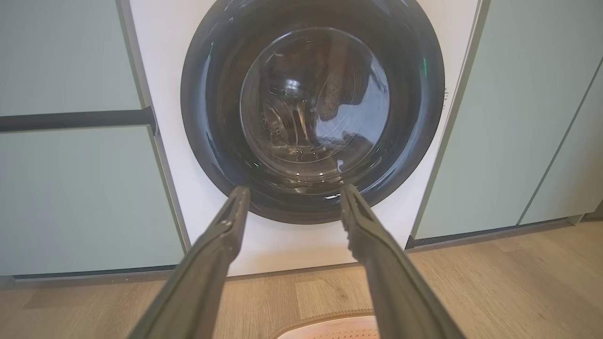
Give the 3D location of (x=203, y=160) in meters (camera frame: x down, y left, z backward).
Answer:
(-0.004, 0.183, -0.438)

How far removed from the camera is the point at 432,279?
68.2cm

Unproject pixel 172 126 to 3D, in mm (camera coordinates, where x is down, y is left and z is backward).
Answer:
(-67, 238, -429)

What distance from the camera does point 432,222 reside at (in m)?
0.691

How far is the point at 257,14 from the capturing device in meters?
0.356

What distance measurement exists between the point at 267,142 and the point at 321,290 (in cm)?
44.2

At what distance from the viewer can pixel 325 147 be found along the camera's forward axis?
52.1 centimetres

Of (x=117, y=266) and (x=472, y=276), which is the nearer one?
(x=117, y=266)

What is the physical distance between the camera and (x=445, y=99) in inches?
19.40

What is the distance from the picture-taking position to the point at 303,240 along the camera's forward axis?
0.612 metres

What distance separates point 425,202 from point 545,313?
1.436 feet

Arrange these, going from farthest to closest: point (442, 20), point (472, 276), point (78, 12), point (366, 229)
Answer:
point (472, 276)
point (442, 20)
point (78, 12)
point (366, 229)

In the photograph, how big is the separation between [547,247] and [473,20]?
0.884 m

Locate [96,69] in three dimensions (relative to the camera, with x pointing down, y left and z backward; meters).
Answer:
(-0.155, 0.339, -0.372)

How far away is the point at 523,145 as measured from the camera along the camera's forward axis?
0.623m

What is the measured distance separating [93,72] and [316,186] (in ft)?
1.497

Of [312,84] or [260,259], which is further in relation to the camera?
[260,259]

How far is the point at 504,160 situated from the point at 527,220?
0.355m

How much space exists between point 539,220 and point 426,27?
0.897 metres

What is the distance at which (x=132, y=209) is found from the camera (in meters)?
0.503

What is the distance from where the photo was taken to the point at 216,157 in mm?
442

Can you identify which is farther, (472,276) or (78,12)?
(472,276)

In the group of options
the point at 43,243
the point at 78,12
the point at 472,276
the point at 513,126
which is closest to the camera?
the point at 78,12
